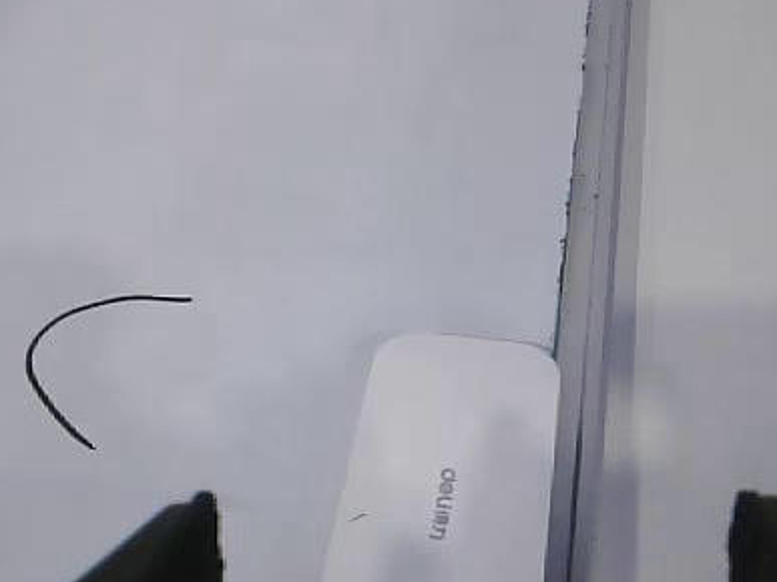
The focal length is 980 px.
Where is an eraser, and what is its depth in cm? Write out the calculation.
Pixel: (436, 544)
Endpoints: (331, 535), (547, 557)
Size in pixels = sqrt((547 - 331)^2 + (557 - 535)^2) = 217 px
True size: about 6.1 cm
Distance from the camera = focal length * true size / size in pixels = 980 * 6.1 / 217 = 27.5 cm
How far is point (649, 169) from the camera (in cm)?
41.4
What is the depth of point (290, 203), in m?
0.396
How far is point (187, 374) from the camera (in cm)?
34.9
